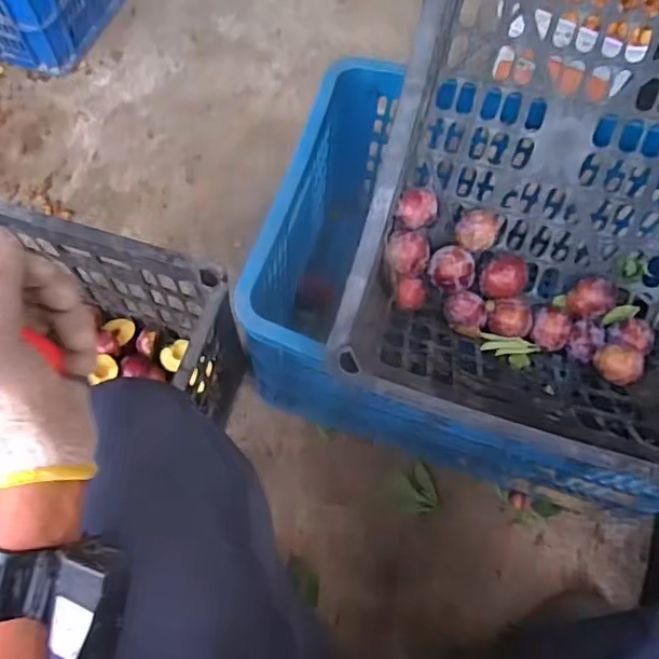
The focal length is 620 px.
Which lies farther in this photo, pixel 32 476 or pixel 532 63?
pixel 532 63

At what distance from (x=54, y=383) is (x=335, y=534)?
24.03 inches

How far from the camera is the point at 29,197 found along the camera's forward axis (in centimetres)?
99.5

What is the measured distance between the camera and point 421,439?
86.7 centimetres

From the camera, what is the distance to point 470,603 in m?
0.839

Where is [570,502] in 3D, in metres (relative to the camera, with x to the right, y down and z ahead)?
(0.295, 0.215, 0.827)

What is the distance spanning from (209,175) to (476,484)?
635mm

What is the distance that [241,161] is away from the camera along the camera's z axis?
1.038 meters

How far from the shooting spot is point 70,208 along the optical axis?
0.986 m

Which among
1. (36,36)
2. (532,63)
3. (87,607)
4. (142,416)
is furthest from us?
(36,36)

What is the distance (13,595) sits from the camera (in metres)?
0.296

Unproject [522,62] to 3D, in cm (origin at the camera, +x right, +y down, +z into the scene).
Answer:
(20.8, -29.6, 69.9)

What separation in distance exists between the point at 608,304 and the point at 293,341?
1.226 feet

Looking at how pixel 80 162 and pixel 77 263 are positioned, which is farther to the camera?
pixel 80 162

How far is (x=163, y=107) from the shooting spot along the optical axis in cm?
106.4

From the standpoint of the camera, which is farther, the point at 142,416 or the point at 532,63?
the point at 532,63

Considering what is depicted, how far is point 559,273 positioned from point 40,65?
0.950 meters

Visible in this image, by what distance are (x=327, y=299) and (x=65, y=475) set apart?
536 millimetres

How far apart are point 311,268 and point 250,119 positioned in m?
0.401

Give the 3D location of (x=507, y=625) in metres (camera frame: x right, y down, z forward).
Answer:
(0.220, 0.374, 0.835)

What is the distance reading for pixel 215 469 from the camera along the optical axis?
0.433 meters

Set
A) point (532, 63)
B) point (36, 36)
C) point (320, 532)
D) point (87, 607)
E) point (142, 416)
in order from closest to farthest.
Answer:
point (87, 607) → point (142, 416) → point (532, 63) → point (320, 532) → point (36, 36)

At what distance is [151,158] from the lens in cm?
103.0
